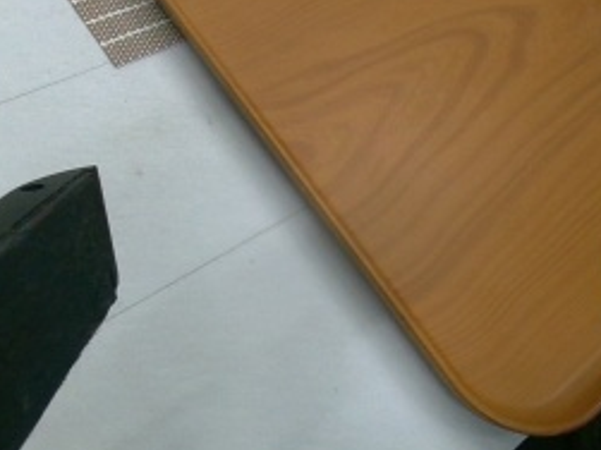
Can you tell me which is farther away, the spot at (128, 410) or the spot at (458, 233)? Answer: the spot at (458, 233)
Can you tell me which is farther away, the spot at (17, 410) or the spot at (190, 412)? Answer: the spot at (190, 412)
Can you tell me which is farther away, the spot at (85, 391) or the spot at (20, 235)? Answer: the spot at (85, 391)
